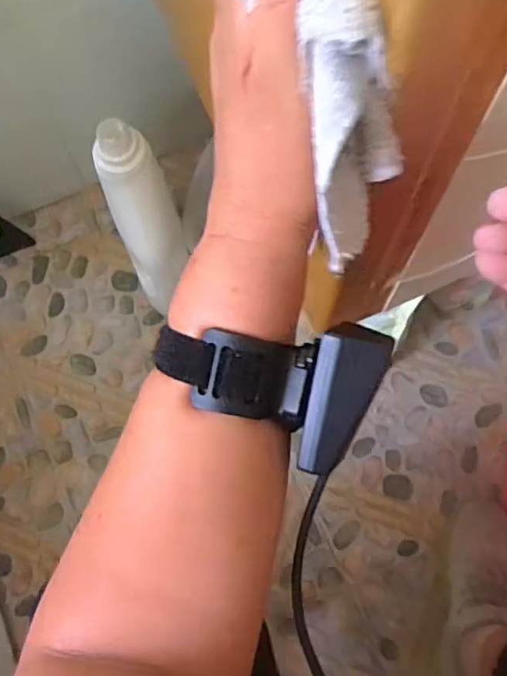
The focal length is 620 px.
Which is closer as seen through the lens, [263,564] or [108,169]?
[263,564]

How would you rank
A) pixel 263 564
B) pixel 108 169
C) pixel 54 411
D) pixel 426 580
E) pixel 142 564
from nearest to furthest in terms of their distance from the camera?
pixel 142 564 < pixel 263 564 < pixel 108 169 < pixel 426 580 < pixel 54 411

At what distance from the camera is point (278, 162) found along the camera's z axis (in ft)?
0.851

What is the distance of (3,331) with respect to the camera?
0.885 metres

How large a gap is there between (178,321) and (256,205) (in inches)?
2.41

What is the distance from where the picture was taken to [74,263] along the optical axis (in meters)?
0.914

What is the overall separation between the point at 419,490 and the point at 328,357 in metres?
0.591

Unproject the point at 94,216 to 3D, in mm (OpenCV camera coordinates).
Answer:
(-231, -167, 926)

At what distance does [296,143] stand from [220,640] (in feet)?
0.686

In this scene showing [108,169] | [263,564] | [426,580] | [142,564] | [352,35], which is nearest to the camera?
[352,35]

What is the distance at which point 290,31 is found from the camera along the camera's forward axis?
242 mm

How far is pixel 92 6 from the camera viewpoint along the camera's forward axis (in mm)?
721

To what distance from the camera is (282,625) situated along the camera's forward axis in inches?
29.57

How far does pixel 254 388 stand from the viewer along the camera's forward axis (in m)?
0.271

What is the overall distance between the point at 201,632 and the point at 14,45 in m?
0.670

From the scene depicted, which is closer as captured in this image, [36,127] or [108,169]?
[108,169]

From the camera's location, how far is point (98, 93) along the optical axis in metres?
0.819

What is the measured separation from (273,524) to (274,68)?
194mm

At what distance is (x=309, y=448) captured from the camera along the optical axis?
28.4cm

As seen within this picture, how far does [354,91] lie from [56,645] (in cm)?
26.0

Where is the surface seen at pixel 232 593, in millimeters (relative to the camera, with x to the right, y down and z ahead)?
(-9, 115, 260)

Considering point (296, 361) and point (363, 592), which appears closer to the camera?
point (296, 361)

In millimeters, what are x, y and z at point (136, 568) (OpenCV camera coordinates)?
(-51, 102, 257)
